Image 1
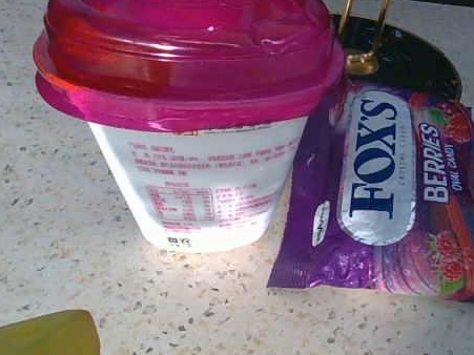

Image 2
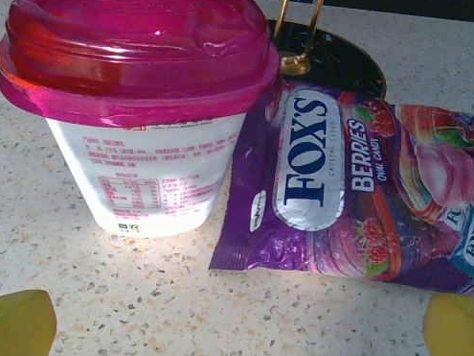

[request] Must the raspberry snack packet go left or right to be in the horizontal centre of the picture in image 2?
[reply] Left.
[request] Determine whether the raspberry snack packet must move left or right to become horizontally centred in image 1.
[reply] Left.
